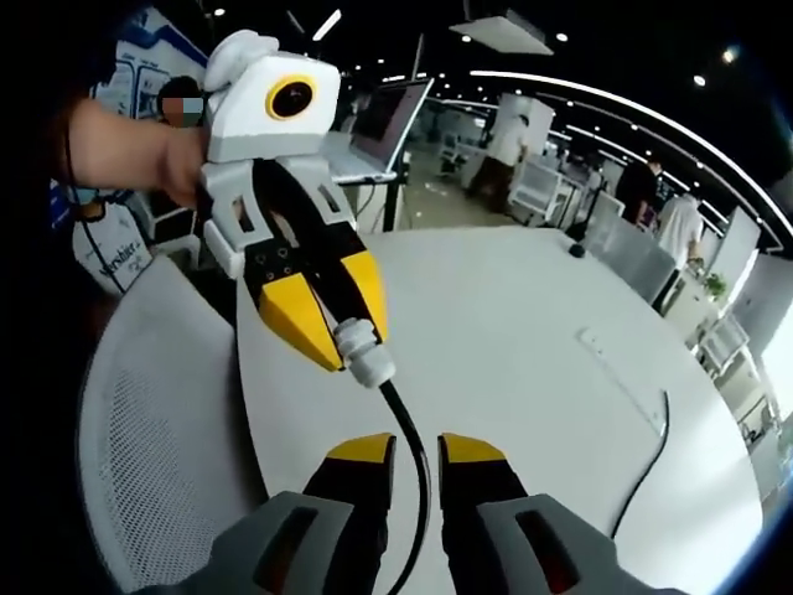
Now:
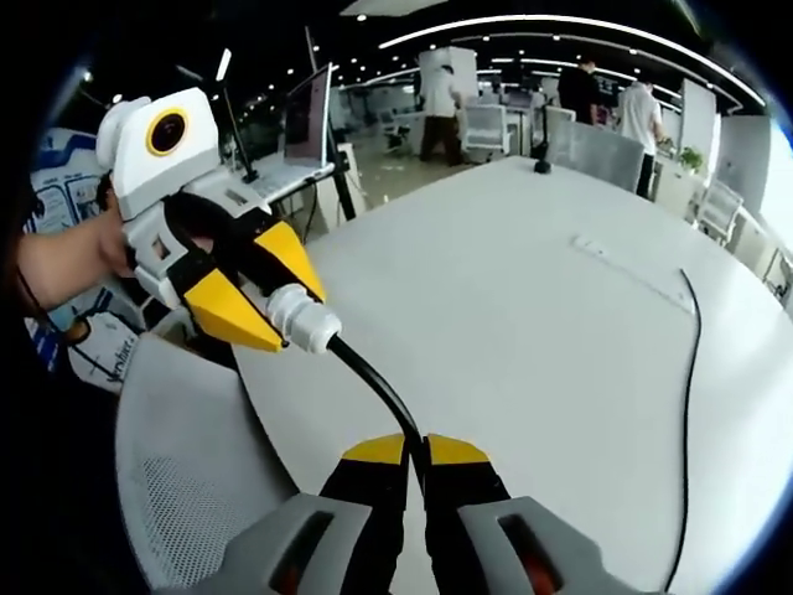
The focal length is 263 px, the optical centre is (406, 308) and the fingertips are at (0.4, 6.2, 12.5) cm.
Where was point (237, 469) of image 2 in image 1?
[204, 425]
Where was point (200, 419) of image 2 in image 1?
[184, 362]
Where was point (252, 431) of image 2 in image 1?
[228, 393]
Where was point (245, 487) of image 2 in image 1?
[207, 446]
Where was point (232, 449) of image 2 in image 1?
[203, 402]
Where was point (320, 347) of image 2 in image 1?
[374, 386]
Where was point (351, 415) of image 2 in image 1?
[334, 415]
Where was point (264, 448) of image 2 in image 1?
[235, 415]
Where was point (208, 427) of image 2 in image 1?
[190, 372]
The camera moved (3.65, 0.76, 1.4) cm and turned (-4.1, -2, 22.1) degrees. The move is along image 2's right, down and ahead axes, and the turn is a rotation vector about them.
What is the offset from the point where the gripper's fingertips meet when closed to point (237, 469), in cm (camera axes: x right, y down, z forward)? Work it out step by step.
Same point in image 1: (204, 425)
Lens distortion: too large to triangulate
Depth ~ 20.3 cm
Right of the camera ~ -18.6 cm
Down from the camera ~ 17.6 cm
From the fingertips = (right, down, depth) - fingertips = (-18.6, 17.6, 20.3) - (0.4, 6.2, 12.5) = (-19.0, 11.4, 7.8) cm
If I closed now, would that point be between the fingertips? no
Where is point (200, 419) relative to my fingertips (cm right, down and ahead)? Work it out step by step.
Same point in image 1: (184, 362)
Lens distortion: too large to triangulate
Depth ~ 21.2 cm
Right of the camera ~ -23.8 cm
Down from the camera ~ 12.8 cm
From the fingertips = (right, down, depth) - fingertips = (-23.8, 12.8, 21.2) - (0.4, 6.2, 12.5) = (-24.2, 6.6, 8.7) cm
If I closed now, would that point be between the fingertips? no
